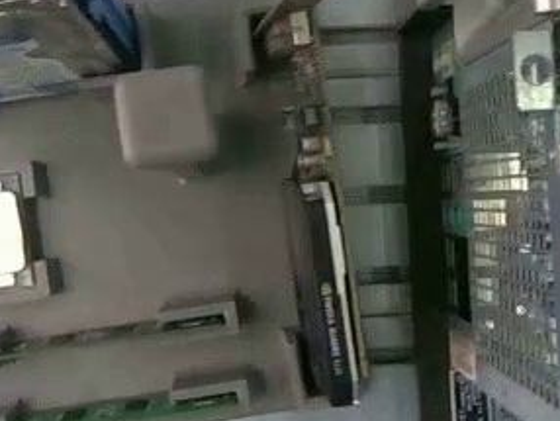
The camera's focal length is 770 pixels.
Identify the one closer to the camera: the spot at x=392, y=28 or the spot at x=6, y=32. -> the spot at x=6, y=32
What distance separates the spot at x=6, y=32 from the spot at x=126, y=93? -> 50 mm
How much farther from the camera is the spot at x=212, y=89 than the spot at x=126, y=93? -> 137 mm
Where along the depth axis is the spot at x=345, y=77, counting from the camera? -> 383 mm
